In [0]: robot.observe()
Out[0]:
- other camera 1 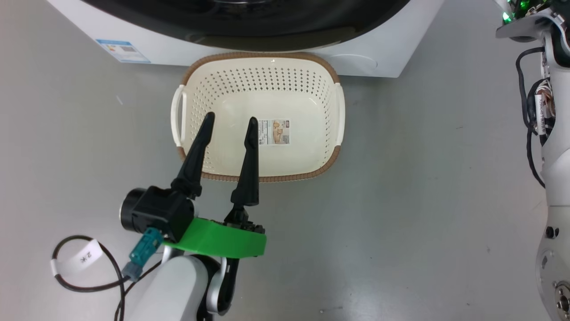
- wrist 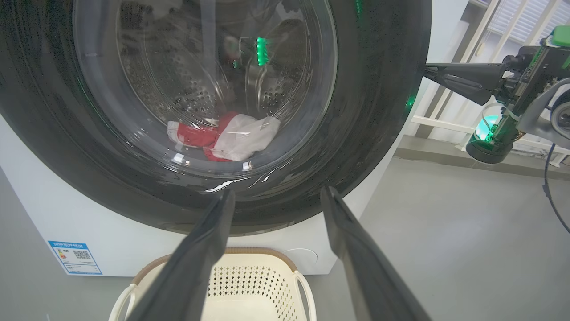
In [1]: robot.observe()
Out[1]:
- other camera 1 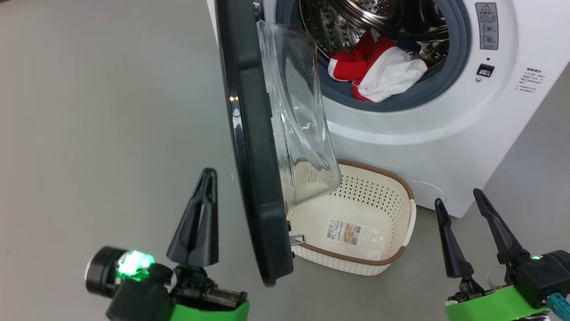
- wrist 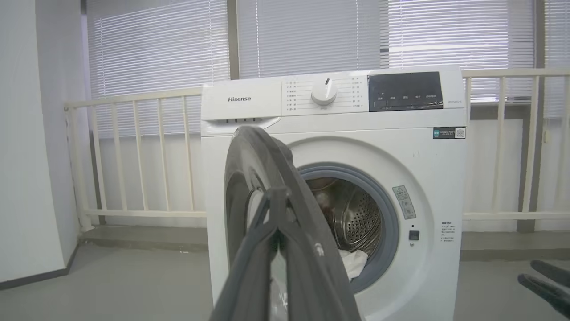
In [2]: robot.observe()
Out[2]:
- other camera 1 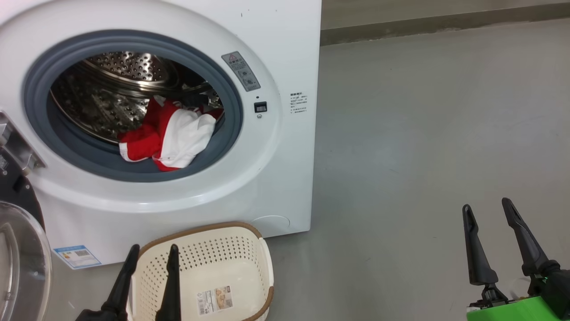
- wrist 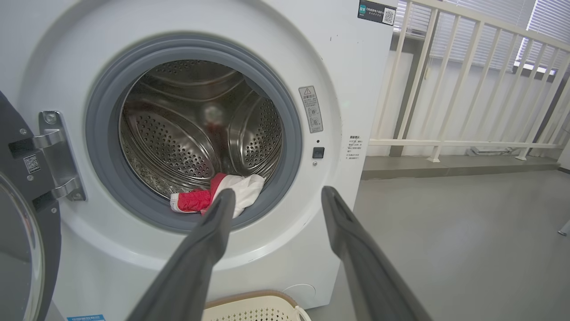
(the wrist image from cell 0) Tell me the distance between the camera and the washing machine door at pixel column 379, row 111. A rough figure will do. around 274 millimetres
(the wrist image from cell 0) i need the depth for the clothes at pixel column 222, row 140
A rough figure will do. around 395 millimetres
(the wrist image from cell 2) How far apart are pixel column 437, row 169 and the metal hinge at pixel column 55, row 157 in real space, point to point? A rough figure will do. around 2017 millimetres
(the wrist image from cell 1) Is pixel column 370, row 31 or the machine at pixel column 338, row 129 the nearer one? the machine at pixel column 338, row 129
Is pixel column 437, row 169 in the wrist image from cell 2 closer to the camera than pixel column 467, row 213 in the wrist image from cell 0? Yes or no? no
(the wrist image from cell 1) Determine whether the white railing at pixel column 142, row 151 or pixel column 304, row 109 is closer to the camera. pixel column 304, row 109
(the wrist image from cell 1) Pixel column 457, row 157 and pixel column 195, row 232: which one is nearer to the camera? pixel column 457, row 157
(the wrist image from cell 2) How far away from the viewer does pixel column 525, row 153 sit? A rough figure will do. around 2061 millimetres
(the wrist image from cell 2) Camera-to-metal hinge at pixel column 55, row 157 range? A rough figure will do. around 293 millimetres
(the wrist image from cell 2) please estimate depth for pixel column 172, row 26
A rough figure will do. around 285 millimetres
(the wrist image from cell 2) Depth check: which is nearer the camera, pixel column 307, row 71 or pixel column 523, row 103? pixel column 307, row 71
